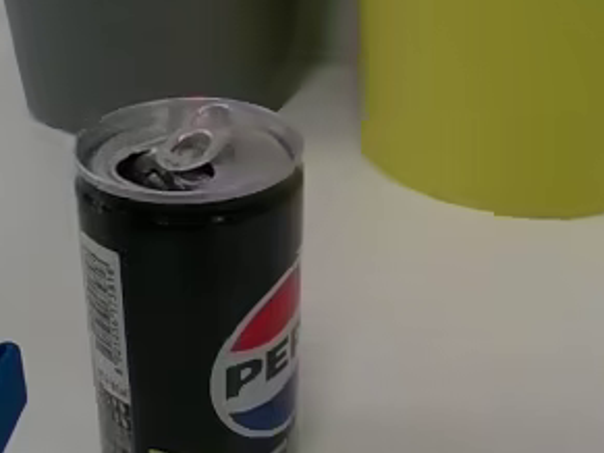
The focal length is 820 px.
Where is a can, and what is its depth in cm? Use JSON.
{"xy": [191, 242], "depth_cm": 16.8}
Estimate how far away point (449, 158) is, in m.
0.376
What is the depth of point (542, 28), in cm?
33.2
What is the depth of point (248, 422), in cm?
19.2
